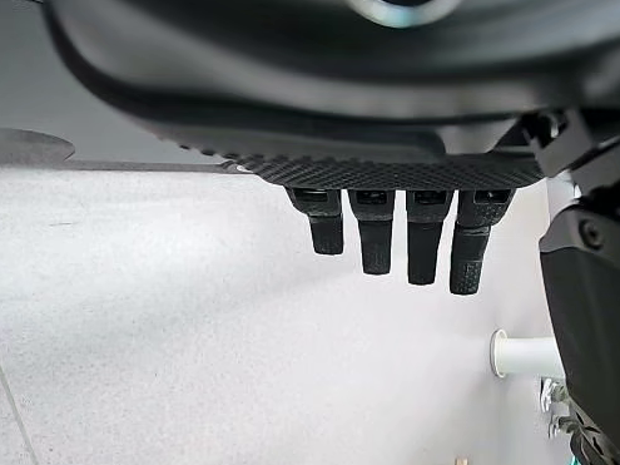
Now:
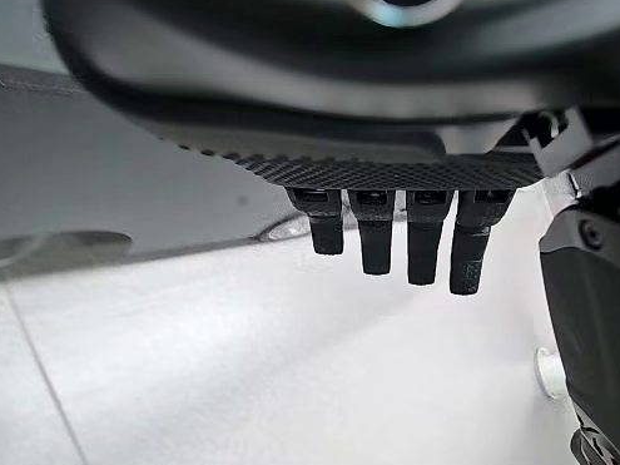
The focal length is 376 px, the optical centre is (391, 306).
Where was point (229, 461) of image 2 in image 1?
[157, 390]
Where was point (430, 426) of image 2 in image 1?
[372, 386]
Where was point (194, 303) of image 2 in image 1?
[141, 224]
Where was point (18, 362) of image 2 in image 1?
out of view
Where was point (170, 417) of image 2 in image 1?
[98, 338]
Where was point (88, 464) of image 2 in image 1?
[3, 370]
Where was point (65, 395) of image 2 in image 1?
out of view
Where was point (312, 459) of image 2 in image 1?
[245, 399]
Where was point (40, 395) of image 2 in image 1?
out of view
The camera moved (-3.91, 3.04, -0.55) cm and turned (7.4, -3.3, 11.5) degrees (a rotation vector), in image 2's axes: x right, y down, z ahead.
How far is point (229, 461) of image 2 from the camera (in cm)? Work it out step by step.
Match in image 1: (157, 390)
Lens distortion: small
Without the rotation = (157, 390) rotated by (-7.4, 3.3, -11.5) degrees = (202, 483)
Parallax in x = 202 - 229 = -27 px
Pixels from centre = 202 - 391 = -189 px
Depth = (focal length * move right - pixels from centre * move ahead) / parallax = (376 * (-3.91) - (-189) * (-0.55)) / (-27) = (-1470.16 - 103.95) / (-27) = -1574.11 / (-27) = 58.3 cm
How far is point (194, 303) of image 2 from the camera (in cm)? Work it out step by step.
Match in image 1: (141, 224)
Lens distortion: small
Without the rotation = (141, 224) rotated by (-7.4, 3.3, -11.5) degrees = (168, 322)
Parallax in x = 168 - 194 = -26 px
Pixels from centre = 168 - 391 = -223 px
Depth = (focal length * move right - pixels from centre * move ahead) / parallax = (376 * (-3.91) - (-223) * (-0.55)) / (-26) = (-1470.16 - 122.65) / (-26) = -1592.81 / (-26) = 61.3 cm
